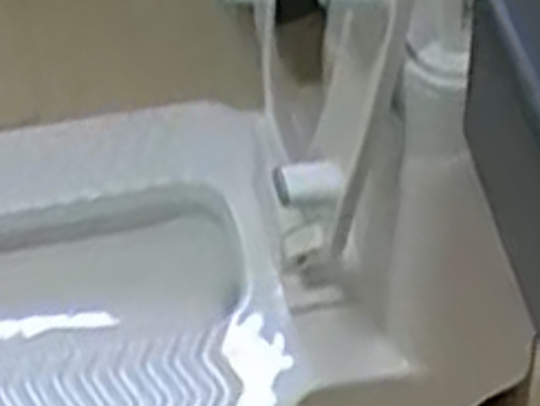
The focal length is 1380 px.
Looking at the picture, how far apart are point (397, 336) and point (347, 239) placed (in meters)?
0.14

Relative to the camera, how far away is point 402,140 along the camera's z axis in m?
1.06

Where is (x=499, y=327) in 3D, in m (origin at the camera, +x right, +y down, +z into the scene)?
(0.203, 0.111, 1.238)

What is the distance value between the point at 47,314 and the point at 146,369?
196mm

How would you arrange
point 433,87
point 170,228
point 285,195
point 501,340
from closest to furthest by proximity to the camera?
point 433,87, point 285,195, point 501,340, point 170,228

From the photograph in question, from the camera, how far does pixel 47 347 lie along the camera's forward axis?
130.2 cm

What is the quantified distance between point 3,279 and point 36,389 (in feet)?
0.68

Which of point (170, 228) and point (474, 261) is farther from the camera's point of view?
point (170, 228)

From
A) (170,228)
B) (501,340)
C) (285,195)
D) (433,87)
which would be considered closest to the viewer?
(433,87)

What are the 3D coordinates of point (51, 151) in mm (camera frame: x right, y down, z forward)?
(-223, -53, 1409)

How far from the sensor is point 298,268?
4.184 feet

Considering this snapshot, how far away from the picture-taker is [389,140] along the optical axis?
1062 mm

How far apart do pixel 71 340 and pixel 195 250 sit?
196 millimetres

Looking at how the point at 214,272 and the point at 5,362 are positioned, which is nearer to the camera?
the point at 5,362

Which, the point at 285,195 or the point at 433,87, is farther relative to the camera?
the point at 285,195

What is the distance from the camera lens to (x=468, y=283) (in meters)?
1.20

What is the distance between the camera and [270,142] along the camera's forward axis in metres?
1.33

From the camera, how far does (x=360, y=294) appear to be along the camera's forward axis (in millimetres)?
1248

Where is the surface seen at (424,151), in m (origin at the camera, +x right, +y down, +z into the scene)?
(0.118, -0.040, 1.077)

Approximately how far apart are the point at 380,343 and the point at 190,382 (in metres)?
0.18

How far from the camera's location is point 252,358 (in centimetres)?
127.3

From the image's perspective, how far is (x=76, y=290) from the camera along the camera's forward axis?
147.1cm

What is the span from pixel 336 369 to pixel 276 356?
0.200 feet
